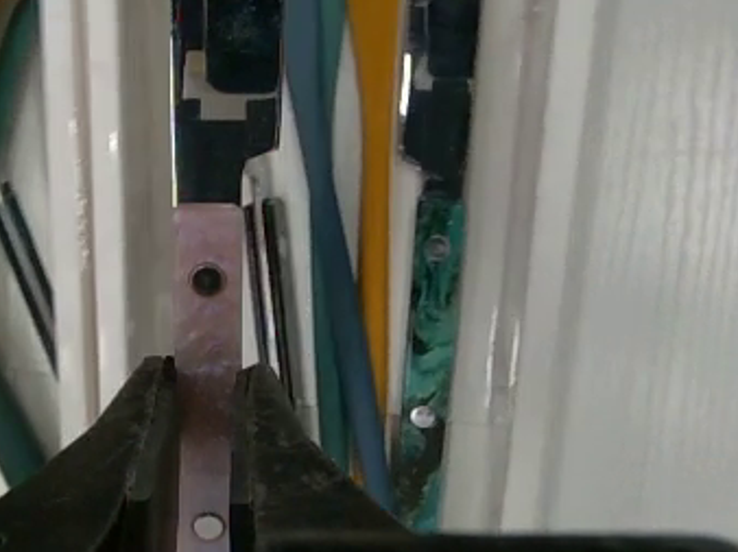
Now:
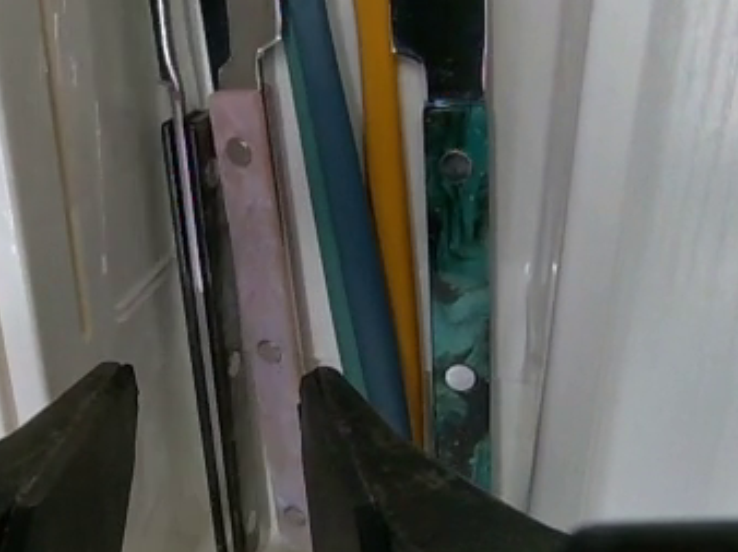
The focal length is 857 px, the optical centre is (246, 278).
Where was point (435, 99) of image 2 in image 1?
[427, 195]
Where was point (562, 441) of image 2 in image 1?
[520, 477]
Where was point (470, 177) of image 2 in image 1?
[447, 257]
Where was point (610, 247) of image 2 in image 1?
[555, 315]
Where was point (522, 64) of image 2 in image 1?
[489, 174]
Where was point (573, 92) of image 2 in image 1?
[526, 195]
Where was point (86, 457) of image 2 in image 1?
on the gripper
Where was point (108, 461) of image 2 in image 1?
on the gripper
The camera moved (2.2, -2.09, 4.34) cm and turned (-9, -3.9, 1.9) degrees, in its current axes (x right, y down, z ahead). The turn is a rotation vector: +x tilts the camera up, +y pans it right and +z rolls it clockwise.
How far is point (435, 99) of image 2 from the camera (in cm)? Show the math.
Match in image 1: (427, 195)
Lens distortion: small
Corrected for the turn = (427, 195) rotated by (9, 3.9, -1.9) degrees = (490, 46)
Shift in x = 490 - 435 = 55 px
Pixels from centre = 490 - 246 = 244 px
Depth = (focal length * move right - pixels from centre * move ahead) / shift = (857 * 2.2 - 244 * 4.34) / 55 = (1885.4 - 1058.96) / 55 = 826.44 / 55 = 15.0 cm
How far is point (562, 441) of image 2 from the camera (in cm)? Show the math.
Match in image 1: (520, 477)
Lens distortion: small
Corrected for the turn = (520, 477) rotated by (9, 3.9, -1.9) degrees = (583, 332)
Shift in y = 332 - 441 = -109 px
Pixels from centre = 332 - 278 = 54 px
Depth = (focal length * move down - pixels from centre * move ahead) / shift = (857 * (-2.09) - 54 * 4.34) / (-109) = (-1791.13 - 234.36) / (-109) = -2025.49 / (-109) = 18.6 cm
